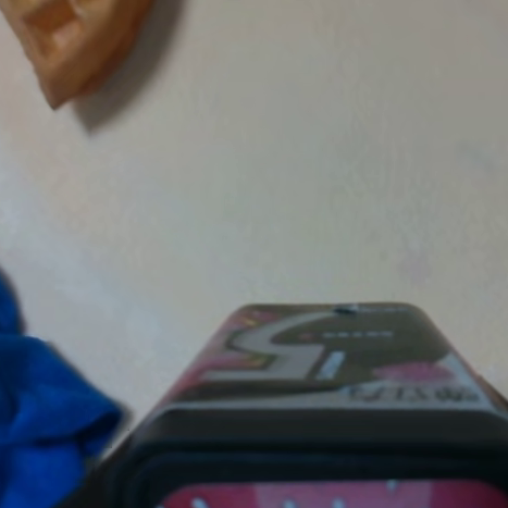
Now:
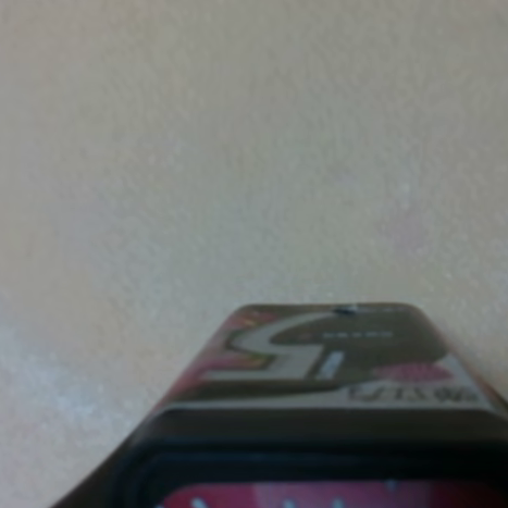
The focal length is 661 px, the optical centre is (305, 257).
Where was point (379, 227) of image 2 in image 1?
[404, 268]
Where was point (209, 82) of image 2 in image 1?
[299, 192]
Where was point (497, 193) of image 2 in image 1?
[473, 243]
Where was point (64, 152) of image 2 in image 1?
[218, 238]
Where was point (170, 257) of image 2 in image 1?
[281, 294]
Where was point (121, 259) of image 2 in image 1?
[252, 297]
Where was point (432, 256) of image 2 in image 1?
[437, 283]
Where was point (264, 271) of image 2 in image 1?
[337, 299]
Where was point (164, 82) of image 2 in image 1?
[273, 194]
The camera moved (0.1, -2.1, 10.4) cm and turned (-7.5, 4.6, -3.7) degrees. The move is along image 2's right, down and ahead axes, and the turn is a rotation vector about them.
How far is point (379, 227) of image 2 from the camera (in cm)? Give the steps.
Same point in image 1: (404, 268)
Lens distortion: small
With the camera's turn undone = (404, 268) rotated by (7.5, -4.6, 3.7) degrees = (353, 186)
Disparity in y = 186 − 227 = -41 px
Pixels from centre = 186 − 257 = -71 px
Depth = (focal length × move down − pixels from centre × move ahead) / disparity = (661 × (-2.1) − (-71) × 10.4) / (-41) = (-1388.1 − (-738.4)) / (-41) = -649.7 / (-41) = 15.8 cm
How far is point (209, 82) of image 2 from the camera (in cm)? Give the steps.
Same point in image 1: (299, 192)
Lens distortion: small
With the camera's turn undone = (299, 192) rotated by (7.5, -4.6, 3.7) degrees = (252, 101)
Disparity in x = 252 − 209 = 43 px
Pixels from centre = 252 − 305 = -53 px
Depth = (focal length × move right − pixels from centre × move ahead) / disparity = (661 × 0.1 − (-53) × 10.4) / 43 = (66.1 − (-551.2)) / 43 = 617.3 / 43 = 14.4 cm
